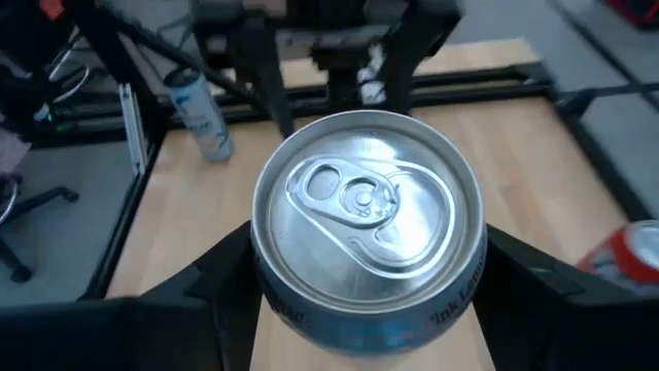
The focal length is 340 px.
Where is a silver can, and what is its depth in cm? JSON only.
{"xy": [369, 238], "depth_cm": 7.6}
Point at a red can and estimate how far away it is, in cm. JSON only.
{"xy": [623, 261], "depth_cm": 31.4}
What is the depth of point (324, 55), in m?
0.233
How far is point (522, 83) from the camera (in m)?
0.615
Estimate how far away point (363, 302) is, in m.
0.070
